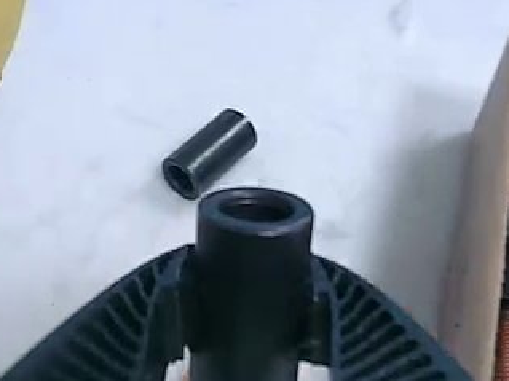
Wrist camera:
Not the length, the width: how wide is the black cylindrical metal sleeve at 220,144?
1.7 centimeters.
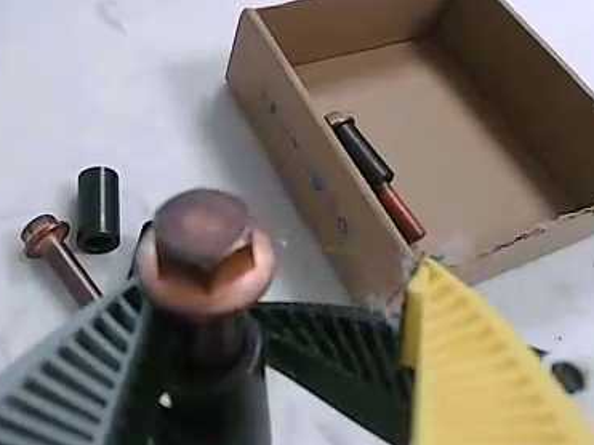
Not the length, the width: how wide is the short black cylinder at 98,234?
1.9 centimeters.
